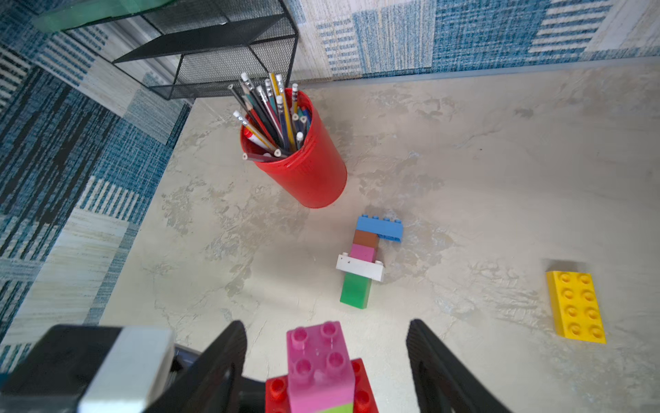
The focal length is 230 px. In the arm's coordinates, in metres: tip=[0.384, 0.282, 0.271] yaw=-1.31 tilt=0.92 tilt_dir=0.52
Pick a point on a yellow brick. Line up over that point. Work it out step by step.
Yellow brick: at (578, 323)
Going straight down, the gripper lands at: (388, 320)
Offset right in the image: about 0.199 m
Offset up in the image: about 0.001 m
Image right, in the arm's axes = (cos(yaw), sin(yaw)) = (cos(-1.31), sin(-1.31)) = (0.258, -0.966)
Image up, in the arm's axes = (-sin(yaw), cos(yaw)) = (0.966, 0.258)
Move = offset right * image right + offset up * image up = 0.199 * (0.258, -0.966) + 0.001 * (0.966, 0.258) = (0.052, -0.192) m
Goal = tip + move = (0.384, 0.282) + (0.052, -0.192) = (0.436, 0.090) m
Length of the move = sqrt(0.052^2 + (-0.192)^2) = 0.199 m
Lined up to begin with (within 0.02 m)? 0.199 >= 0.02, so no
